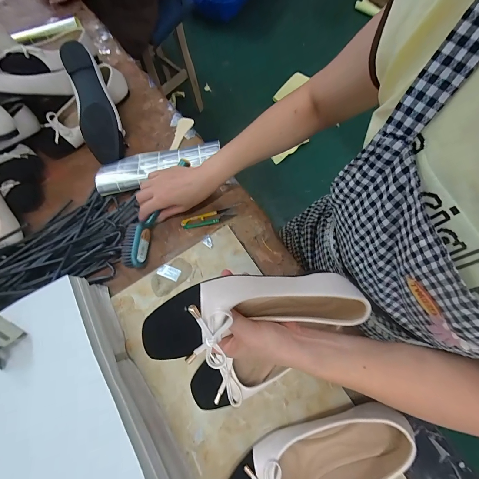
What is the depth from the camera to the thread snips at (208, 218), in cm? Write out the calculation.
Edge pixels: (181, 226), (235, 212)
Actual size parallel to the image plane ~ 10.3 cm
Size in the image = sqrt((235 - 181)**2 + (226 - 212)**2) = 56 px
Focal length ~ 260 px
Distance = focal length * actual size / size in the image = 260 * 10.3 / 56 = 47.8 cm
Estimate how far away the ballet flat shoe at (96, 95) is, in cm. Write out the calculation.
Edge pixels: (72, 40), (113, 162)
Actual size parallel to the image plane ~ 26.1 cm
Size in the image = sqrt((113 - 72)**2 + (162 - 40)**2) = 129 px
Distance = focal length * actual size / size in the image = 260 * 26.1 / 129 = 52.6 cm
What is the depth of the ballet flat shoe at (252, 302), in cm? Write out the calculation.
Edge pixels: (141, 335), (363, 294)
Actual size parallel to the image plane ~ 24.1 cm
Size in the image = sqrt((363 - 141)**2 + (335 - 294)**2) = 226 px
Distance = focal length * actual size / size in the image = 260 * 24.1 / 226 = 27.7 cm
